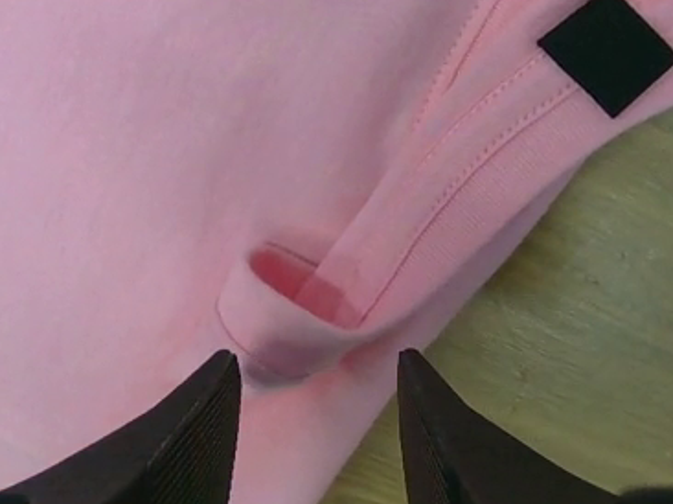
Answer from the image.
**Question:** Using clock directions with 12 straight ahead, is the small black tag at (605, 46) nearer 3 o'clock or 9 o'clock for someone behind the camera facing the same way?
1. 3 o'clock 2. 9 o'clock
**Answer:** 1.

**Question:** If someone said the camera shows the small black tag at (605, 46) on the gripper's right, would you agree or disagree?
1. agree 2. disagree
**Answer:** 1.

